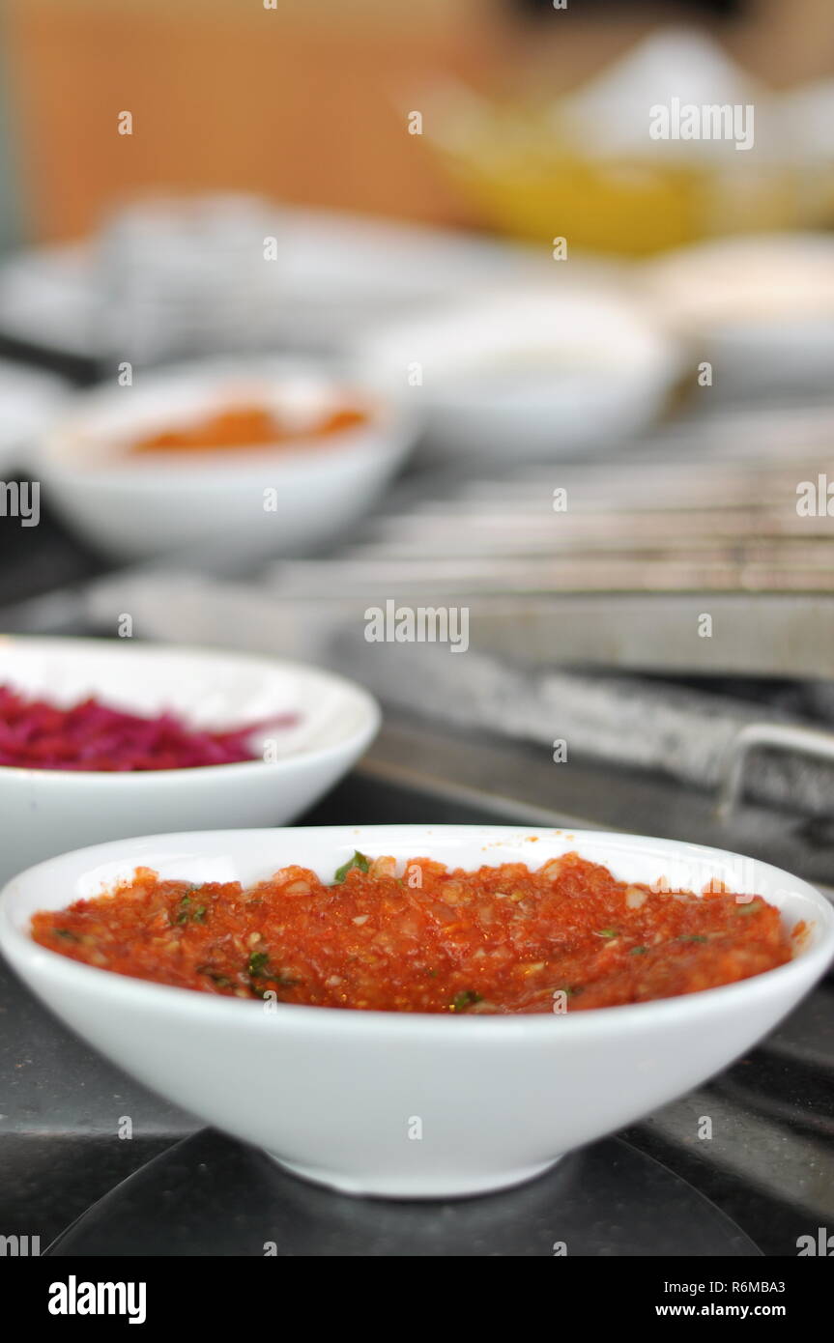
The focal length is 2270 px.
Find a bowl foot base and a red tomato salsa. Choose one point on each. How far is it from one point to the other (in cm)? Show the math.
Bowl foot base: pixel (414, 1182), depth ≈ 39.2 cm
Red tomato salsa: pixel (424, 939), depth ≈ 41.3 cm
Gap across the image ≈ 3.9 cm
Depth gap = 41.3 - 39.2 = 2.1 cm
Total distance = sqrt(gap across the image^2 + depth gap^2) = sqrt(3.9^2 + 2.1^2) = 4.4 cm
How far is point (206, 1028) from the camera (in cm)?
37.1
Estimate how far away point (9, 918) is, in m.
0.40
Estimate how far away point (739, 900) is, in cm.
41.6
